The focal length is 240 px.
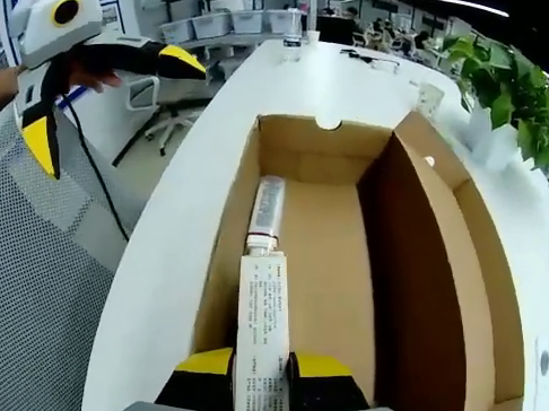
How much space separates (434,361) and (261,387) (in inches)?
4.61

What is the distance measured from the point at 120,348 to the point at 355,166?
32.1cm

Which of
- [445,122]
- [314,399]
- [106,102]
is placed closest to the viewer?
[314,399]

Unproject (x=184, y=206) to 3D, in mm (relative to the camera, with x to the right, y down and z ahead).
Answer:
(-108, -1, 274)

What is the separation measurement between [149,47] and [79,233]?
0.20 metres

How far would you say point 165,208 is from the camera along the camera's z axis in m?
0.27

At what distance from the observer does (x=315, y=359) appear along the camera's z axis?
0.09 metres

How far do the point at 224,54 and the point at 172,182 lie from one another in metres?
2.73

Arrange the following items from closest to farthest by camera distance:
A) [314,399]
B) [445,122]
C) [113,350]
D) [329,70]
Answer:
[314,399] → [113,350] → [445,122] → [329,70]

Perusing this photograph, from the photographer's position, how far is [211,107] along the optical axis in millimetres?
461

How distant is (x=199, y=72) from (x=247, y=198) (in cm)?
12.2

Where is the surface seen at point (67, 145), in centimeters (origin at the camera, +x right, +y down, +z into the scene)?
(-21.9, -7.6, 17.9)

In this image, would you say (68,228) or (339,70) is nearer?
(68,228)

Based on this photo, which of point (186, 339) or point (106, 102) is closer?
point (186, 339)

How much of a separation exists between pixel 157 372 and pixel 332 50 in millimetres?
1314

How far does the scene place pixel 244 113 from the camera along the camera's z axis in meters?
0.43

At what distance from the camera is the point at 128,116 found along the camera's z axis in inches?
66.06

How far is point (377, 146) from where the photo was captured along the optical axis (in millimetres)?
250

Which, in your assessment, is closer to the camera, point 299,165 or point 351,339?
point 351,339

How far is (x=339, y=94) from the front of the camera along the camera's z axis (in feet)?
1.73

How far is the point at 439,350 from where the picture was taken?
107mm

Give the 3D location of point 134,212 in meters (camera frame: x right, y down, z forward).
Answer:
(-0.175, 0.004, 0.265)

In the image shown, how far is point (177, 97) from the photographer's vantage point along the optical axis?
4.584ft
